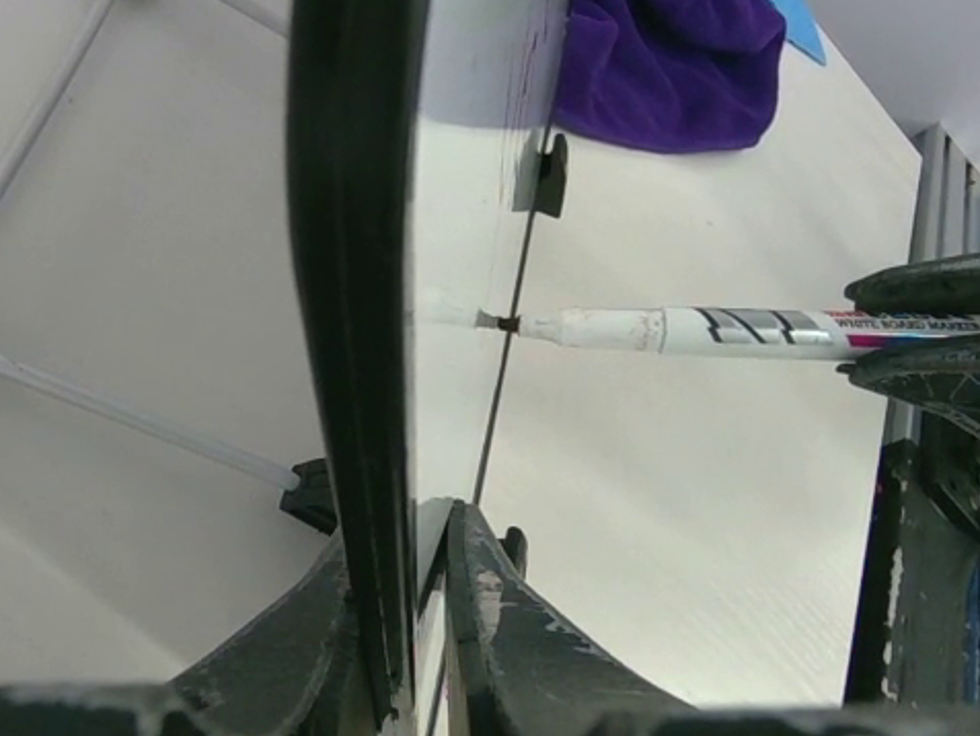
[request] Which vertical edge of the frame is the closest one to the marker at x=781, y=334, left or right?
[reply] right
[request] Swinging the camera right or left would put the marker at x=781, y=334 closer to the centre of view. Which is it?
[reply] right
